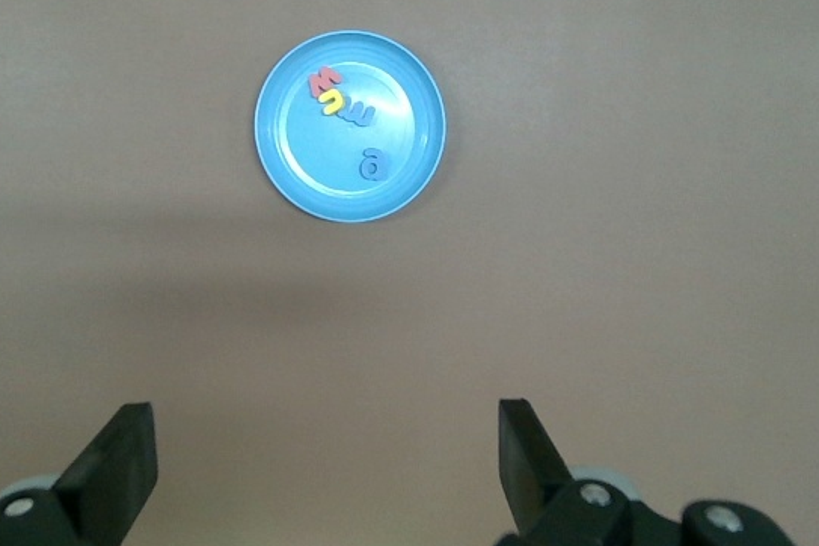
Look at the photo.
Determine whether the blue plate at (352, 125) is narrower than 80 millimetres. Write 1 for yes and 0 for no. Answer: 0
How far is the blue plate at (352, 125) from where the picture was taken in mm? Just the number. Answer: 626
